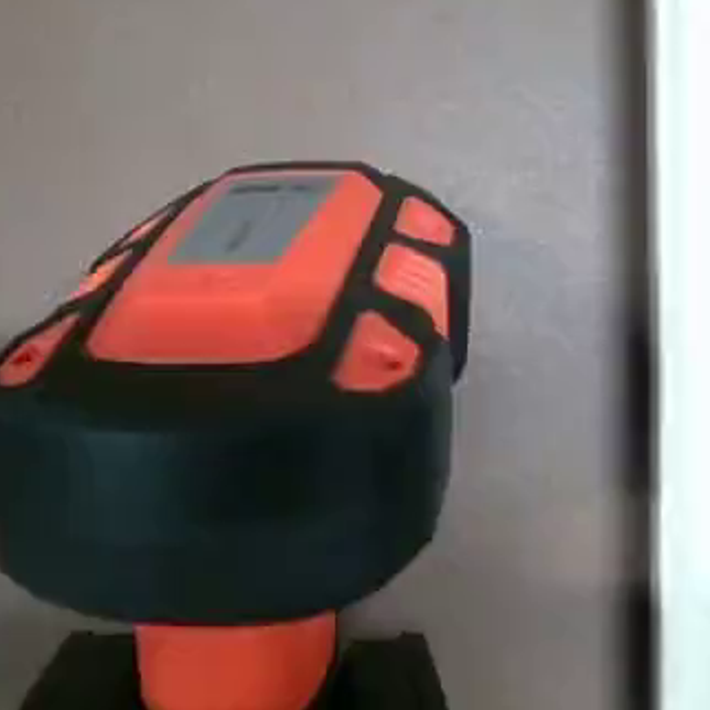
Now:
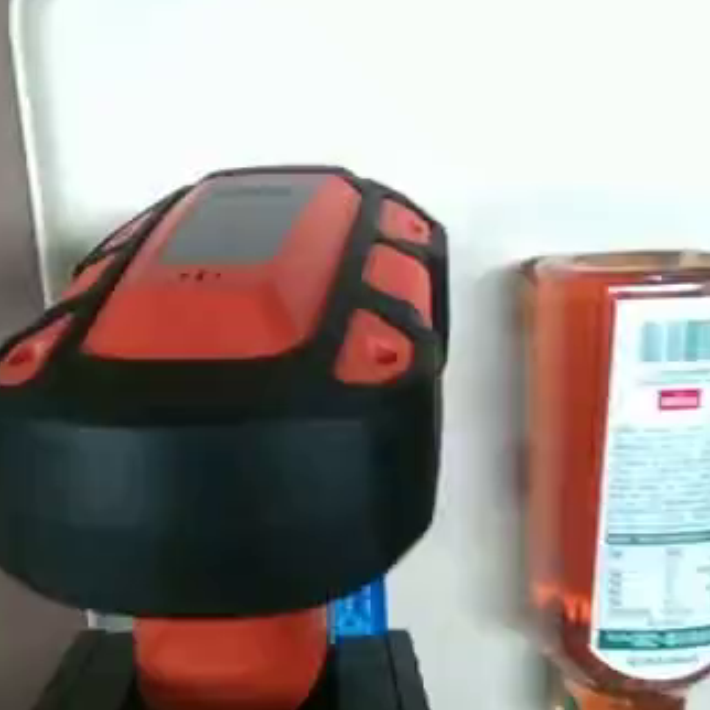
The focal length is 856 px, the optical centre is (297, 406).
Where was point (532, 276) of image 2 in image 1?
out of view
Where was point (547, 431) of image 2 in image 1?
out of view
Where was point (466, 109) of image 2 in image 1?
out of view
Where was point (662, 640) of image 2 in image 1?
out of view
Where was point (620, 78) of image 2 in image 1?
out of view
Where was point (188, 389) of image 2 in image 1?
on the gripper
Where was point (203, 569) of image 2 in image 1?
on the gripper
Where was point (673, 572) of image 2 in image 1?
out of view
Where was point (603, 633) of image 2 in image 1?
out of view
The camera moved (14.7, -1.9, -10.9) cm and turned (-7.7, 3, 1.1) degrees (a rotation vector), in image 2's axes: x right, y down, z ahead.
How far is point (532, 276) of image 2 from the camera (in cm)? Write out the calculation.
In image 1: out of view, so can't triangulate
Depth ≈ 28.1 cm
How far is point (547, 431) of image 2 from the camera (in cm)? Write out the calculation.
In image 1: out of view, so can't triangulate
Depth ≈ 27.4 cm
